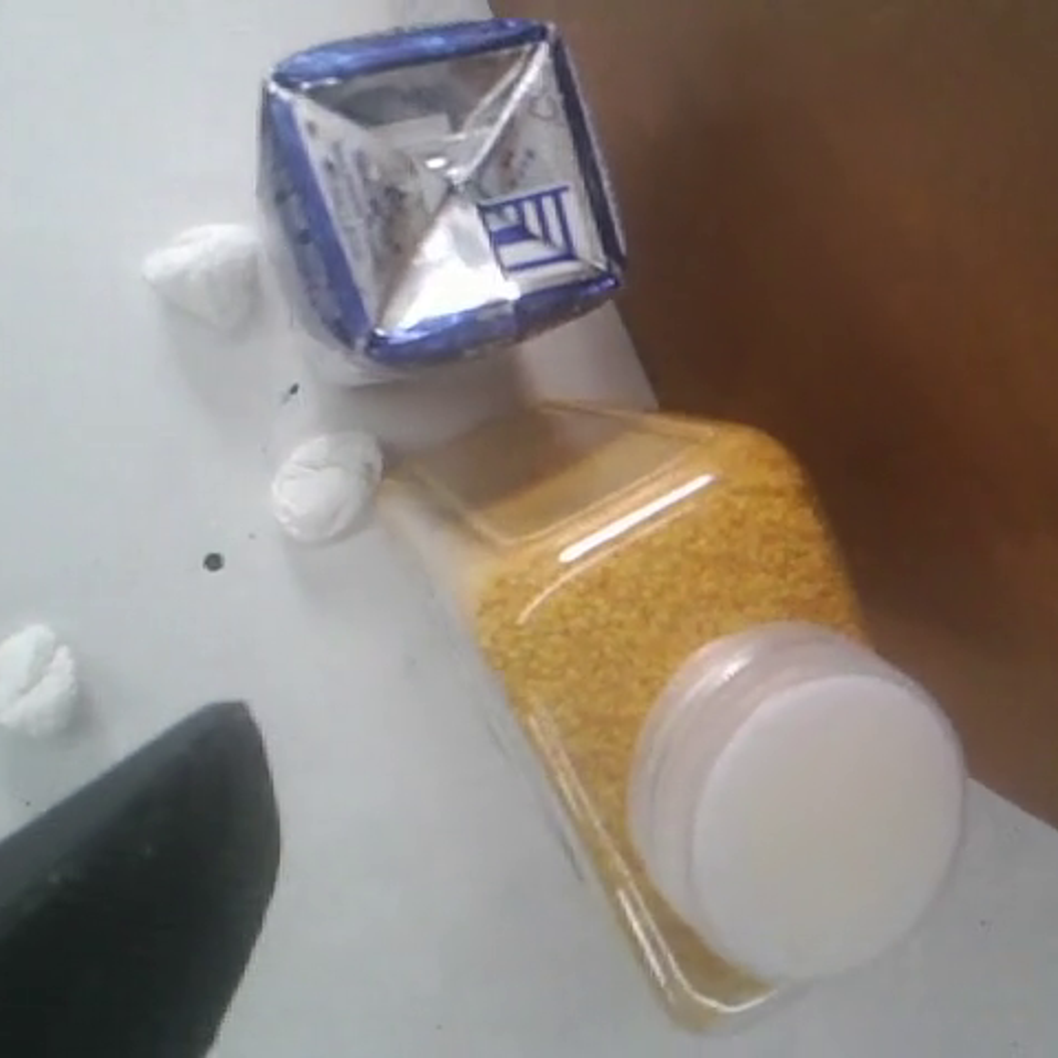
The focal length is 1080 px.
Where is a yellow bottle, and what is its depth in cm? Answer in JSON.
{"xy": [757, 781], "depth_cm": 12.6}
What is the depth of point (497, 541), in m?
0.15
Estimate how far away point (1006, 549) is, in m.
0.16
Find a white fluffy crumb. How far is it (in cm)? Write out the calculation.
Location: (27, 677)
Edge pixels: (27, 629), (27, 735)
Size in pixels = 735 - 629 = 106 px
Actual size ~ 2.2 cm
Distance = focal length * actual size / size in pixels = 1080 * 2.2 / 106 = 22.4 cm
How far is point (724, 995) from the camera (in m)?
0.16
